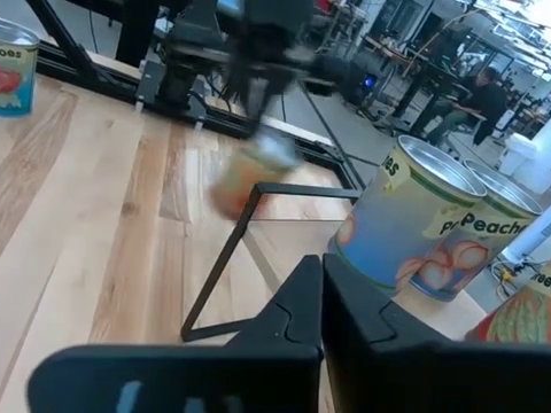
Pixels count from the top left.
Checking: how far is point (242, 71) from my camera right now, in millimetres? 384 millimetres.
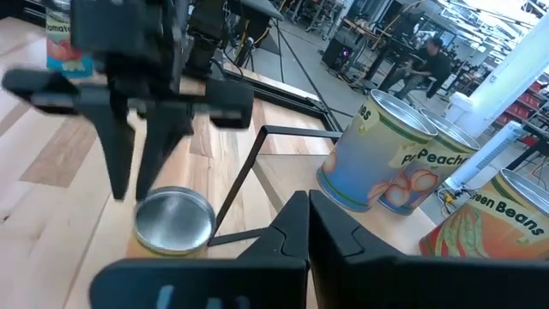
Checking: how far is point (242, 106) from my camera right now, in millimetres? 225 millimetres.
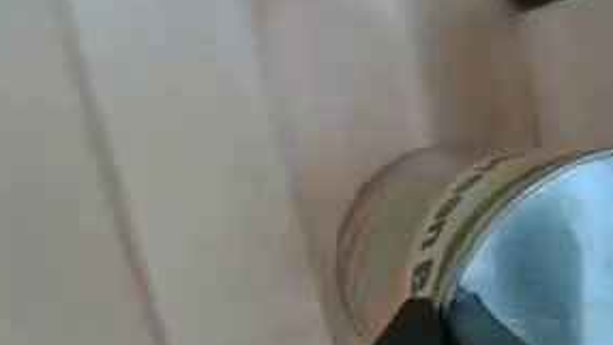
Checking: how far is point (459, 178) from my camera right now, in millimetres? 134 millimetres.
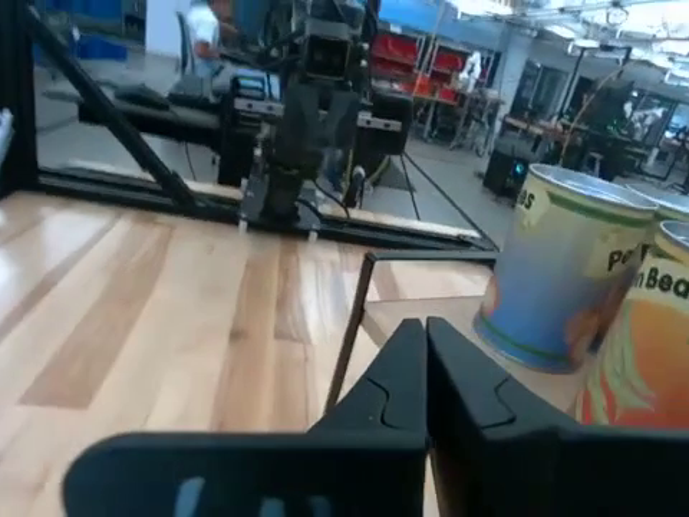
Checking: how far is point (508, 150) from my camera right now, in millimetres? 4761 millimetres.
